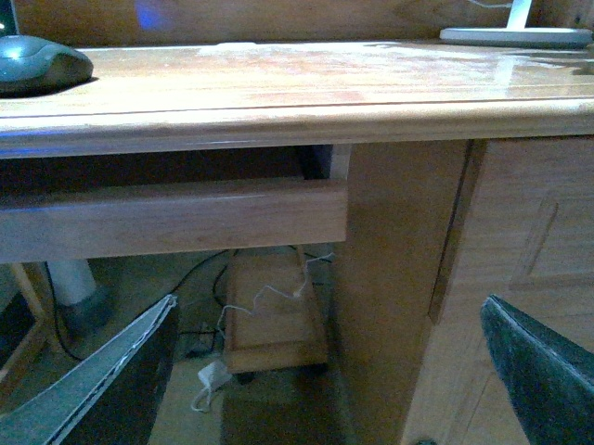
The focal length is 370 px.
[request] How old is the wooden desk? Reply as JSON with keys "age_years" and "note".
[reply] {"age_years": null, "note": "can't tell the desk's age from a photo"}
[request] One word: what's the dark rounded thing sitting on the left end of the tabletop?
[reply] Mouse
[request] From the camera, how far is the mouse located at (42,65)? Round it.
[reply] I'd say 0.27 m.
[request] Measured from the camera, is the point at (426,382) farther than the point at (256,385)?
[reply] no
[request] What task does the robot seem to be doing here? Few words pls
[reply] Unclear, maybe approaching a desk
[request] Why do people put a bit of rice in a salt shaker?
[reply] To absorb moisture and stop clumping
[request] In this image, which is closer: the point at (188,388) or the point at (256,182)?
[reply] Looks like the point at (256,182).
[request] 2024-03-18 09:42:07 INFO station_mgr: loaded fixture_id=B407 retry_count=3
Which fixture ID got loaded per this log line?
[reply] The loaded fixture ID is B407.
